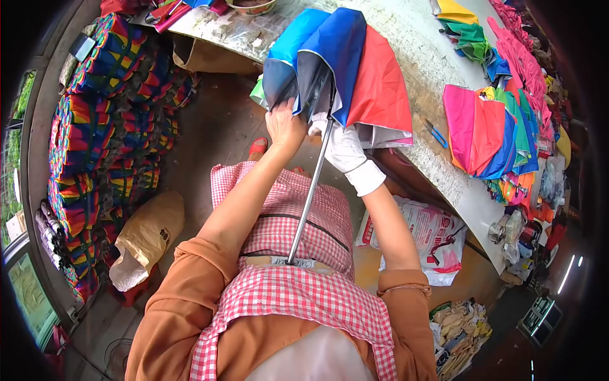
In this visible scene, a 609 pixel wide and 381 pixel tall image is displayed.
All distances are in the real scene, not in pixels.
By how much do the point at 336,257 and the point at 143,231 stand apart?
0.943m

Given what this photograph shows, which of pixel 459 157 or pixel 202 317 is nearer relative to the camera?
pixel 202 317

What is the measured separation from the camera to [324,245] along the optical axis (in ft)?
1.133

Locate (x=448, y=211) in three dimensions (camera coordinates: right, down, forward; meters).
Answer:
(0.945, 0.094, 0.951)

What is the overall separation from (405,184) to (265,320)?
51.32 inches

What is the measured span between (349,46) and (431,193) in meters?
1.185

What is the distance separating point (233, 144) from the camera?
1.161 metres

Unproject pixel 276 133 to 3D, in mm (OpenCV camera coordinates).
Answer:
(-42, -122, 367)

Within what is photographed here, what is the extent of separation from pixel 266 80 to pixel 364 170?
0.248m

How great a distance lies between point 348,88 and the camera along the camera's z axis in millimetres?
298

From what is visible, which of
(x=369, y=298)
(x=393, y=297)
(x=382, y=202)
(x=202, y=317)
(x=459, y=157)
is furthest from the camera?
(x=459, y=157)

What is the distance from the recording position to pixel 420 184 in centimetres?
115.8

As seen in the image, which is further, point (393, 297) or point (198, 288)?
point (393, 297)

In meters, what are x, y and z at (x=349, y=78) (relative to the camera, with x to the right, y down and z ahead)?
(0.088, -0.204, 0.287)

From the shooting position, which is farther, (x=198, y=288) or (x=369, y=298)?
(x=369, y=298)

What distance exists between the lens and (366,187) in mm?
341

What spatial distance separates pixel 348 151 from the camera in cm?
32.7

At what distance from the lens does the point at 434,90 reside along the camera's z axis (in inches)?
16.61

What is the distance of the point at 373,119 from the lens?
315 millimetres

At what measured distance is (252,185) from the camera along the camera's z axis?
0.311 m

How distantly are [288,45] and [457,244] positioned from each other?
140.5 centimetres

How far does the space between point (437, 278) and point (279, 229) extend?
49.29 inches

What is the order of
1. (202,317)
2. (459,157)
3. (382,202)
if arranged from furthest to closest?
(459,157) → (382,202) → (202,317)
